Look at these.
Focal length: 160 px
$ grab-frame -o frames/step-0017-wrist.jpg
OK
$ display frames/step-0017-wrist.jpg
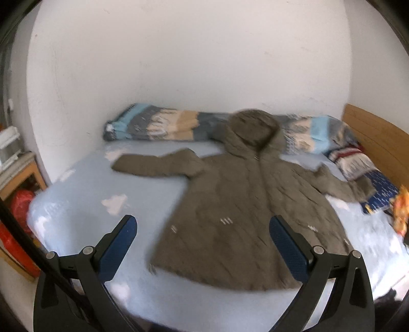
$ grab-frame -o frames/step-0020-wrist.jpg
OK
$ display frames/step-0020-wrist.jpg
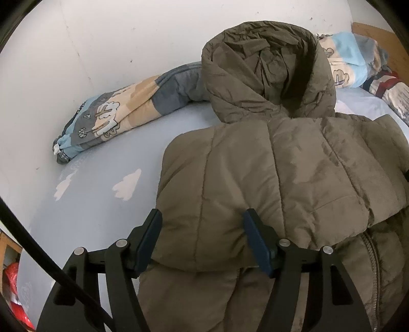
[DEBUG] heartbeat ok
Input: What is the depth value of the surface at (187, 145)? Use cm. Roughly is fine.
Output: 20 centimeters or so.
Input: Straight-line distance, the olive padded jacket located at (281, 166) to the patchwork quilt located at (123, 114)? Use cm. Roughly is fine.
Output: 52 centimeters or so.
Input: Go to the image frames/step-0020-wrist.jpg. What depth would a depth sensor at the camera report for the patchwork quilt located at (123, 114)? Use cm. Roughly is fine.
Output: About 47 centimeters from the camera.
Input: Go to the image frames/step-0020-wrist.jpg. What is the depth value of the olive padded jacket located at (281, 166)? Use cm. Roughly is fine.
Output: The depth is 13 centimeters.
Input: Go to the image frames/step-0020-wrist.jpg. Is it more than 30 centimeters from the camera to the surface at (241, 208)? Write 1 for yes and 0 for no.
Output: 0
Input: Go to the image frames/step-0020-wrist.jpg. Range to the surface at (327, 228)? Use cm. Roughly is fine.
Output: Somewhere near 8 centimeters.
